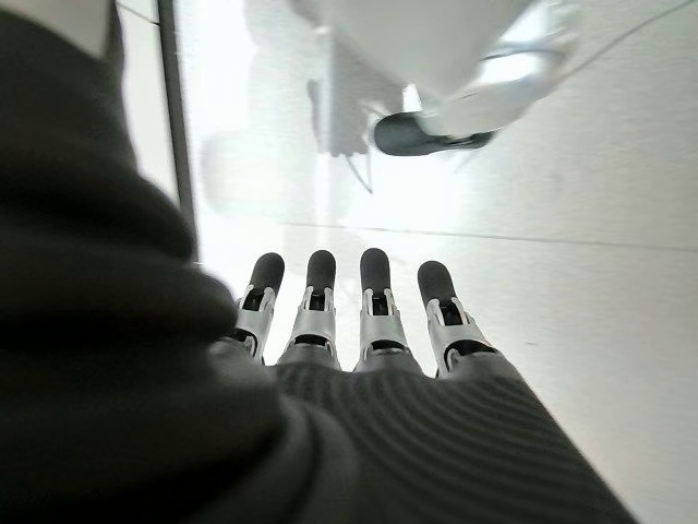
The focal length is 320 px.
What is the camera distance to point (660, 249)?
1.618 ft

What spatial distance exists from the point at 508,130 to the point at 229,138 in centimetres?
43.9

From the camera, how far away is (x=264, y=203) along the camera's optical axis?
1.883 feet

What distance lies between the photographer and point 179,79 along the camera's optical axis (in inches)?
18.56

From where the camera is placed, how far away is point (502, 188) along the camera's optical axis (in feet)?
1.638

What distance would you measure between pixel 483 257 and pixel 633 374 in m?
0.330

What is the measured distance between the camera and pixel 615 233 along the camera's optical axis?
19.46 inches

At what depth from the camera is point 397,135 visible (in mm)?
486

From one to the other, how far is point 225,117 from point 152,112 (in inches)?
5.85

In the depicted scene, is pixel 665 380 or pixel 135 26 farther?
pixel 665 380

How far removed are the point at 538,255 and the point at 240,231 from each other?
1.643ft

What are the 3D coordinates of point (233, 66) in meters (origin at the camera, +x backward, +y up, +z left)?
(-0.519, 0.319, 0.140)

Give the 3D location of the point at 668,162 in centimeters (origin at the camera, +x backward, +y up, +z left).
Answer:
(-46.0, 15.0, -50.7)

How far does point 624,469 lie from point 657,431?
0.091 metres

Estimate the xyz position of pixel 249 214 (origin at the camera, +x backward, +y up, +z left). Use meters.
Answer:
(-0.581, 0.091, 0.129)

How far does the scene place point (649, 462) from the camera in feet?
1.855

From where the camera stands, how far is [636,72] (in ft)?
1.416

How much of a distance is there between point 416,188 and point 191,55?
0.412 m

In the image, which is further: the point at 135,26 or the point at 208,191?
the point at 208,191

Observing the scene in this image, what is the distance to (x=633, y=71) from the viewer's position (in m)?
0.433
